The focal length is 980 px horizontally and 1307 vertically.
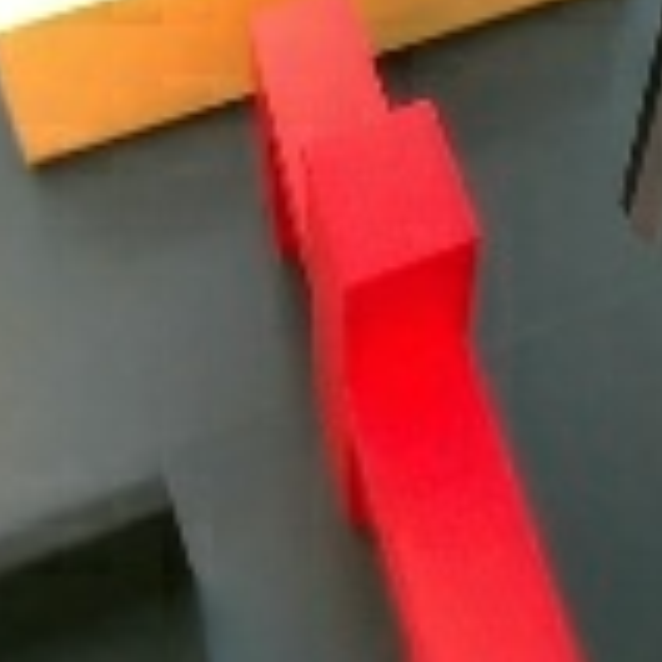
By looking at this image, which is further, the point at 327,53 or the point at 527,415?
the point at 527,415

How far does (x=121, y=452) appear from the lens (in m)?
0.296

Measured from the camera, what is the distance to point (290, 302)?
0.314m

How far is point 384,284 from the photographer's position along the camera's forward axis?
0.203 m

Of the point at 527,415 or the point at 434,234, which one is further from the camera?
the point at 527,415

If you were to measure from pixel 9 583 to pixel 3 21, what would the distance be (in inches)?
4.92

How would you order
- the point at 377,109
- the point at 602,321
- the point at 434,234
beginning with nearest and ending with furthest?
the point at 434,234 → the point at 377,109 → the point at 602,321

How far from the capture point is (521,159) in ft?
1.088

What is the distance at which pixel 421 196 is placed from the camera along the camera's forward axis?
20.7 centimetres

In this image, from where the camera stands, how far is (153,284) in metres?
0.317

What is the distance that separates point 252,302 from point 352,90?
7.5 cm

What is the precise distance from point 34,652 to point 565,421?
156 mm

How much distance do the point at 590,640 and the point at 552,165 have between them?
0.121 metres

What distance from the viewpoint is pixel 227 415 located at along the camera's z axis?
300 mm

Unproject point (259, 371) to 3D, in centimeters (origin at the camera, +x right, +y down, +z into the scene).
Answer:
(-2.2, 0.9, 30.5)

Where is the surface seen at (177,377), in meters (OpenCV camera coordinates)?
(-0.046, 0.010, 0.305)

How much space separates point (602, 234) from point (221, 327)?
0.416ft

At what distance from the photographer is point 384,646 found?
273 millimetres

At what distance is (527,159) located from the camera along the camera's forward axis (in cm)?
33.1

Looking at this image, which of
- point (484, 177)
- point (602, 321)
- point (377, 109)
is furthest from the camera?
point (484, 177)

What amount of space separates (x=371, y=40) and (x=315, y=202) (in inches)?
5.65

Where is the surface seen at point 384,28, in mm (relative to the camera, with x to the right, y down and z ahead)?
(19, -80, 337)

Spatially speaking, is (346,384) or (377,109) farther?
(377,109)
